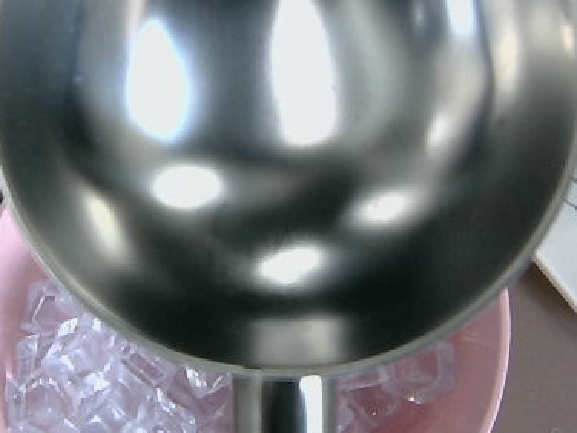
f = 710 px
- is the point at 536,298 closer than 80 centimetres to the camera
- yes
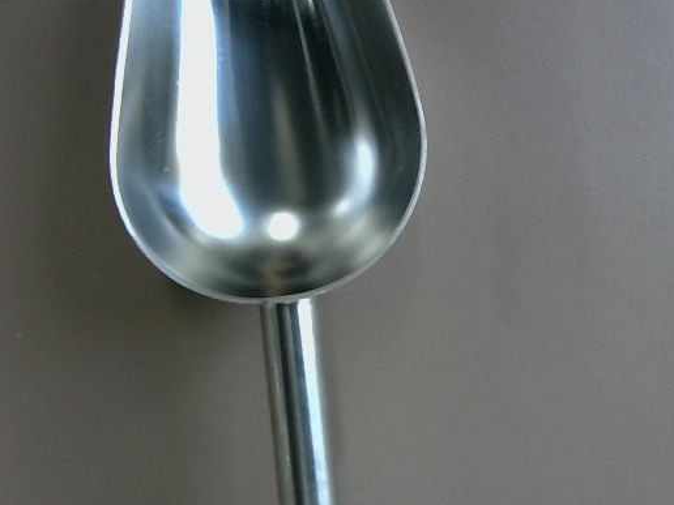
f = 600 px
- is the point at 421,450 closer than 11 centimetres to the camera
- no
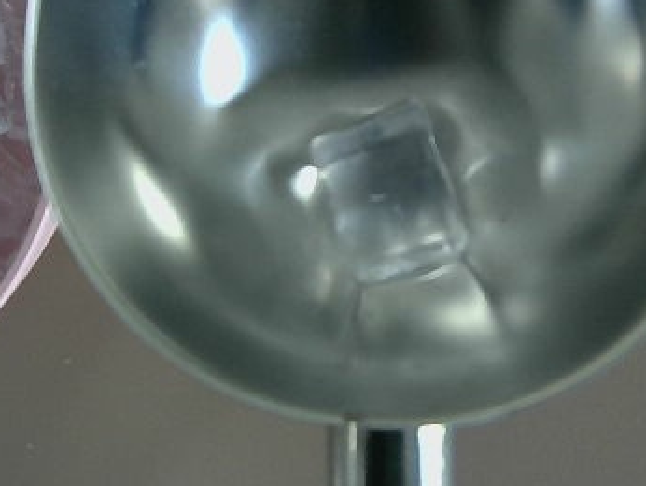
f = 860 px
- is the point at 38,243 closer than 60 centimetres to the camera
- yes
